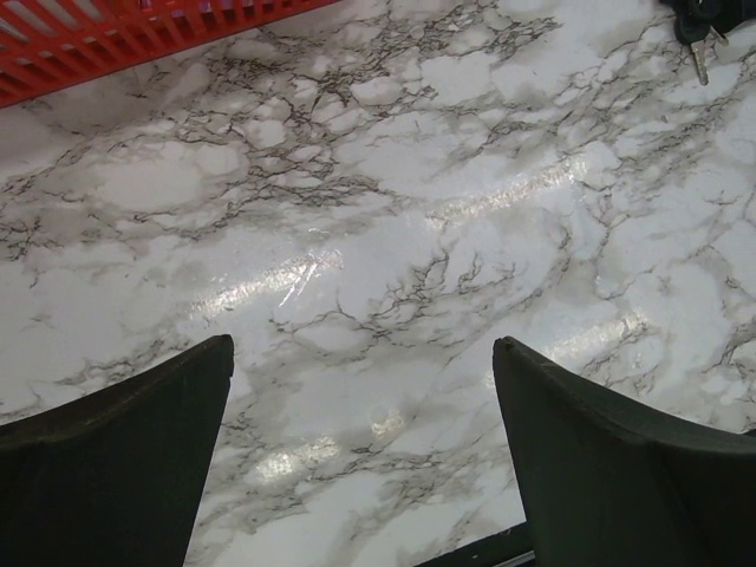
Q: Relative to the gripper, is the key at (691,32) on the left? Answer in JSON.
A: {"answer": false}
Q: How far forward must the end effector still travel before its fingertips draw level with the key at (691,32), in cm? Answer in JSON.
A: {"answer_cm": 32.9}
